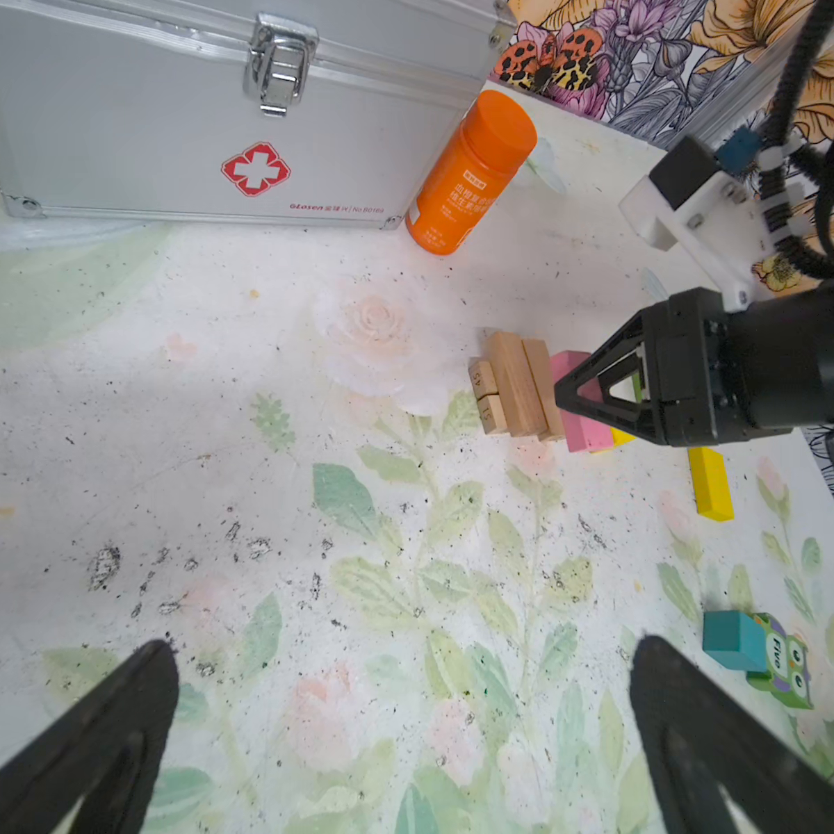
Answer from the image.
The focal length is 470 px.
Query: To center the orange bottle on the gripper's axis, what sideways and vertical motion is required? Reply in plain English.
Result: Adjust 0.061 m to the right and 0.090 m up.
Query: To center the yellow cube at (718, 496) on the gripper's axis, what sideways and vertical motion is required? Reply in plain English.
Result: In gripper coordinates, pointing the fingers straight at the yellow cube at (718, 496) calls for a shift of 0.288 m to the right and 0.177 m down.
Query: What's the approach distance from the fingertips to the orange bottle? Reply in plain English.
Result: 0.292 m.
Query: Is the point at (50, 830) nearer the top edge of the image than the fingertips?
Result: No.
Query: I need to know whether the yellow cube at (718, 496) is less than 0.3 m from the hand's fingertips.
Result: No.
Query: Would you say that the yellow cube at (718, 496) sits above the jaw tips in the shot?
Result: Yes.
